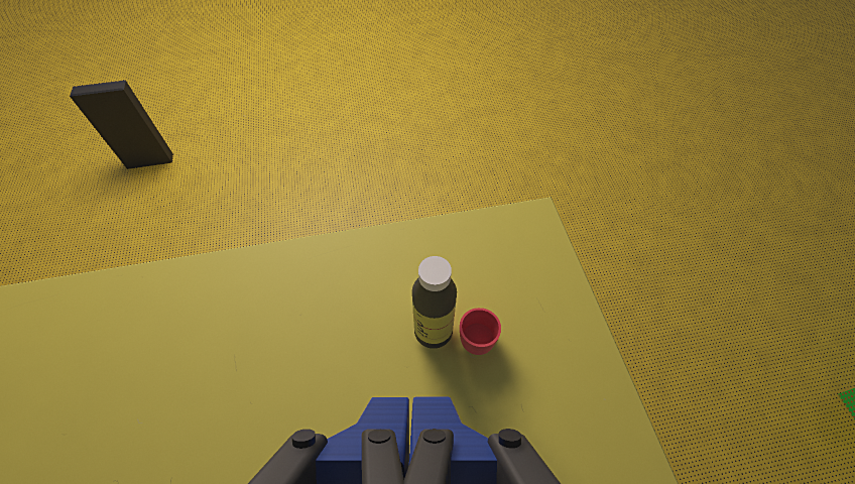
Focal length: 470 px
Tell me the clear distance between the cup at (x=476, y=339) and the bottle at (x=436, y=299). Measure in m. About 0.007 m
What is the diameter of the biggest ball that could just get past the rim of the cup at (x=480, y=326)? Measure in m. About 0.040 m
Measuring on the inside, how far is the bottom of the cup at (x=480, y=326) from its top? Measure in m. About 0.030 m
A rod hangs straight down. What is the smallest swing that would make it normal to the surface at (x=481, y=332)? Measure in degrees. About 0°
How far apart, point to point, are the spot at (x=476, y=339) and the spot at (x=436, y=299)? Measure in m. About 0.119 m
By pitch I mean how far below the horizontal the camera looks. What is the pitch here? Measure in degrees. About 57°
